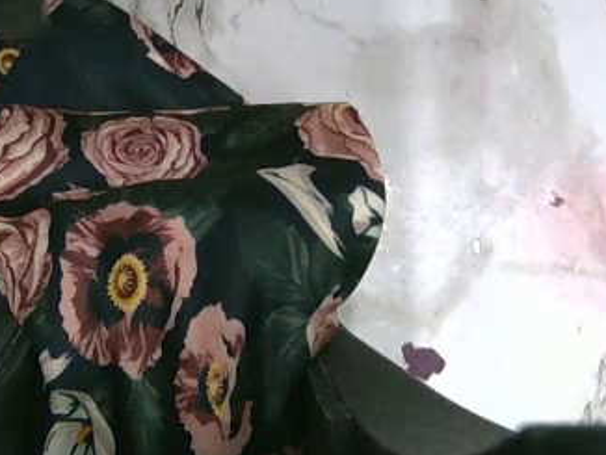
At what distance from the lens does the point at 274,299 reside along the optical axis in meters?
0.098

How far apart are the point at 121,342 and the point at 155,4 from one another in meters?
0.100

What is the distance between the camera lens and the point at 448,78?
17.7 cm

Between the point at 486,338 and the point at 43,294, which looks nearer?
the point at 43,294

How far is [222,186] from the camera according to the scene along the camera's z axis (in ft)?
0.344

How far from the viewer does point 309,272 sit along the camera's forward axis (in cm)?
10.1

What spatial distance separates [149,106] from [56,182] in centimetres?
4.5

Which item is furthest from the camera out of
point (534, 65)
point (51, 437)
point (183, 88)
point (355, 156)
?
point (534, 65)

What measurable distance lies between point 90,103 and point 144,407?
80 millimetres

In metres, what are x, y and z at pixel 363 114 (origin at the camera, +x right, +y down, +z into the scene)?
(0.014, -0.026, 0.172)

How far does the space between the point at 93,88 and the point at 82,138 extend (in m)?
0.038

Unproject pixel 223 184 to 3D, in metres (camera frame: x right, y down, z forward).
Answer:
(-0.012, -0.006, 0.105)

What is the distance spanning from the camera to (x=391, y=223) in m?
0.168

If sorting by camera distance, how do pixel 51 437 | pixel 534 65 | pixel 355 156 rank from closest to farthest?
pixel 51 437
pixel 355 156
pixel 534 65

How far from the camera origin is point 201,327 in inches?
3.74

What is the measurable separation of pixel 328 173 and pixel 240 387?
3.5 centimetres

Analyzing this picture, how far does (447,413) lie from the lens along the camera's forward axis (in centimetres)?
8.1

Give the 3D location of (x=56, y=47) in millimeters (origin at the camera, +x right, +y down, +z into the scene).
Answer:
(-54, -39, 153)

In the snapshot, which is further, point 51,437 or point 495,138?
point 495,138

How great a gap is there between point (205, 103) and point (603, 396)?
0.110 metres

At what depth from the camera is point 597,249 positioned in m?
0.176

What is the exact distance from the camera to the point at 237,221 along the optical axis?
10.0 cm

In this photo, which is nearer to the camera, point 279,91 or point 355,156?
point 355,156
